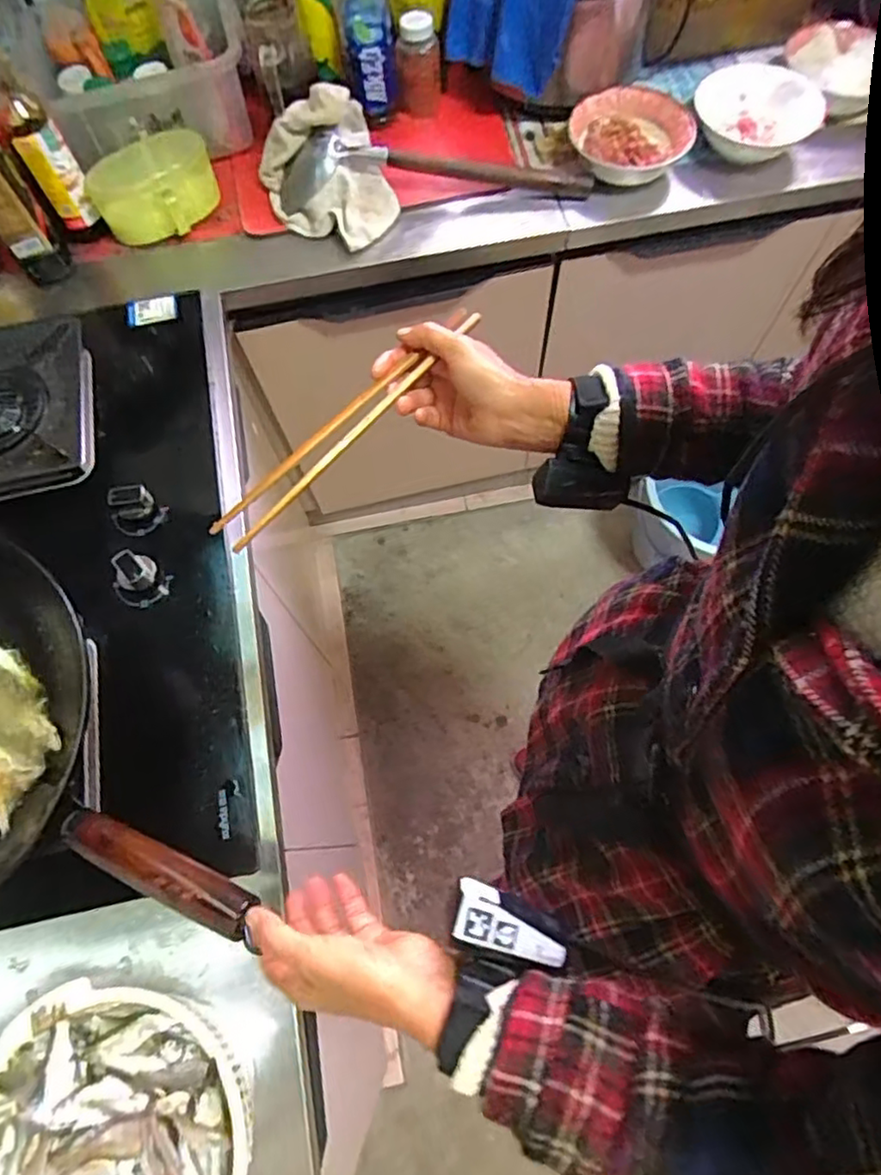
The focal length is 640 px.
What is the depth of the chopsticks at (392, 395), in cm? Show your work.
Edges: (233, 547), (480, 314)
Physical span ≈ 25.5 cm
Span in the image = sqrt((480 - 233)^2 + (547 - 314)^2) = 340 px
Distance = focal length * physical span / span in the image = 640 * 25.5 / 340 = 48.0 cm
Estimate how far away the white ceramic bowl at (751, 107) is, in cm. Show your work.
Edges: (694, 112), (826, 112)
Physical span ≈ 18.7 cm
Span in the image = 826 - 694 = 132 px
Distance = focal length * physical span / span in the image = 640 * 18.7 / 132 = 90.7 cm
